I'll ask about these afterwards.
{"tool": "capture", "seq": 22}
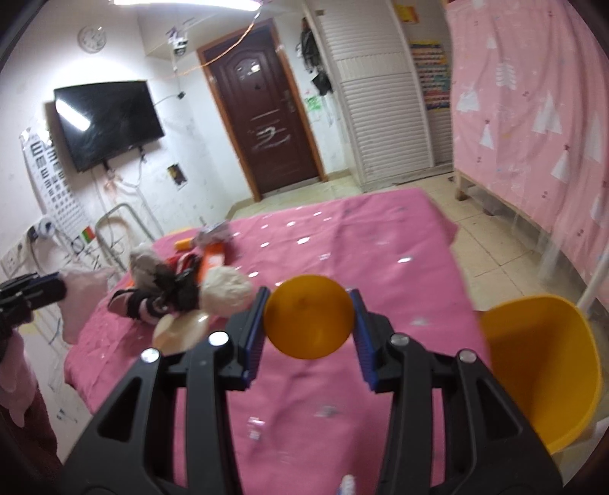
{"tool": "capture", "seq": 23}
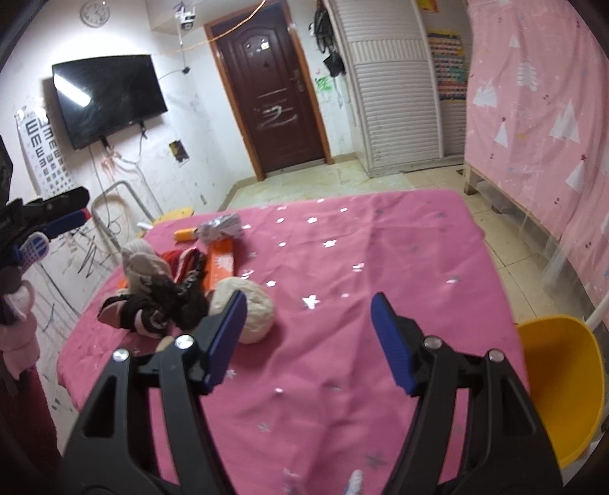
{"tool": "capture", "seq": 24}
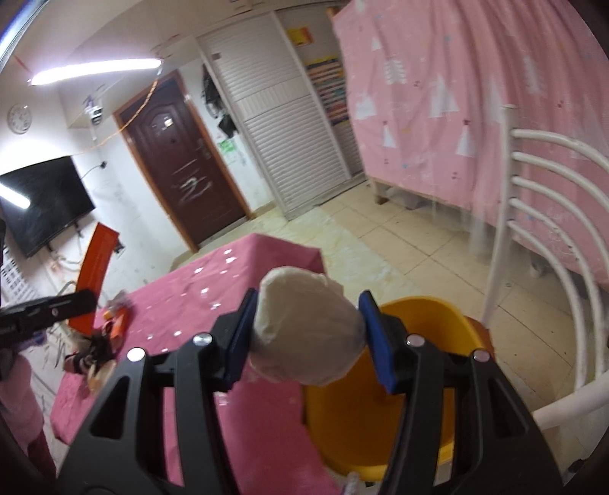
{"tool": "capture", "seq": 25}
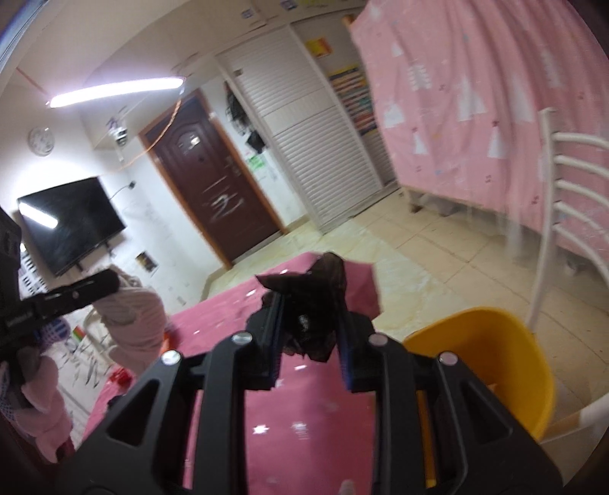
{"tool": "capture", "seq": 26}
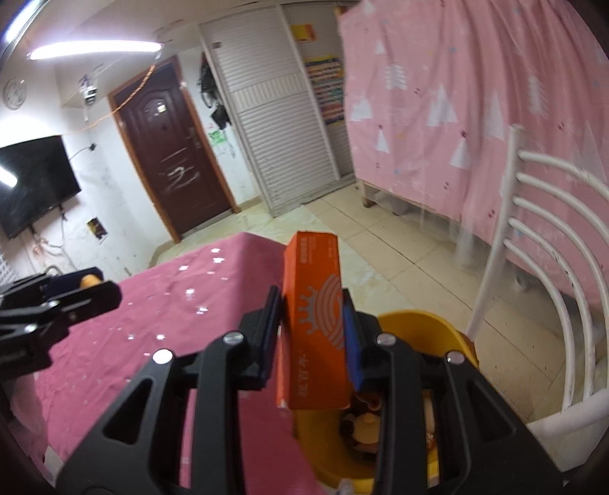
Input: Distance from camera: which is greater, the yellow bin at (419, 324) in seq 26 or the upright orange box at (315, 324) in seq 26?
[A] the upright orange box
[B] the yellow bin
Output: [B]
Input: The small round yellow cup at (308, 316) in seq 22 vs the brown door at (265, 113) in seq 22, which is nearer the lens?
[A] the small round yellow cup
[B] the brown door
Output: [A]
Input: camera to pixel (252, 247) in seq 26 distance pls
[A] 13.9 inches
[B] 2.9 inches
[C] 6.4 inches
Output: [A]
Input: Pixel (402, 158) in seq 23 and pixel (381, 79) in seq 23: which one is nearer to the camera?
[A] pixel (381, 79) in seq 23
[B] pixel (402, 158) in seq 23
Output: [A]
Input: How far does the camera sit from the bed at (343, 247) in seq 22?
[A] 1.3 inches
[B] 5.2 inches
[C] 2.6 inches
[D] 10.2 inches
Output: [D]
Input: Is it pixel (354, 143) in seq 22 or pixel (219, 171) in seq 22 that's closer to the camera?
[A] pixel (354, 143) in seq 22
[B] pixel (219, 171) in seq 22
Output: [A]
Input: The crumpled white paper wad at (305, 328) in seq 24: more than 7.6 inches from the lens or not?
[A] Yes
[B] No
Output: [B]
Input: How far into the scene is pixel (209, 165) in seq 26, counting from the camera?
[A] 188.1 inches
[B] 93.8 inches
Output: [B]
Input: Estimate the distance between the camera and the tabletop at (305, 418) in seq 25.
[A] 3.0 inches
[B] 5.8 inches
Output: [B]
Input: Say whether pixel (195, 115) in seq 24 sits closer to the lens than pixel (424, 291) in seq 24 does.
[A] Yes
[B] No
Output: [B]
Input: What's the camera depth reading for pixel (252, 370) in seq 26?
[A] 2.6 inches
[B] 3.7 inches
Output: [A]
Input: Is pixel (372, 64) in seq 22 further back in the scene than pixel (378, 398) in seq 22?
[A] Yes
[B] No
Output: [A]
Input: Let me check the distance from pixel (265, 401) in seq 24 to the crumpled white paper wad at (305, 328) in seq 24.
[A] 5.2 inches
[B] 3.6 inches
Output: [A]
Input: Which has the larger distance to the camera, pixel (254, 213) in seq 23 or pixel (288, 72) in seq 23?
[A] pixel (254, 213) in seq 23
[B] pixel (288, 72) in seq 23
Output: [B]
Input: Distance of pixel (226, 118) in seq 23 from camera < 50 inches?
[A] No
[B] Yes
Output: [A]
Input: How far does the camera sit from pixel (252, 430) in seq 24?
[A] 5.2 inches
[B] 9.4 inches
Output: [A]
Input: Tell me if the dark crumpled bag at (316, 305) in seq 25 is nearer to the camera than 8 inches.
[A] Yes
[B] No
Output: [A]
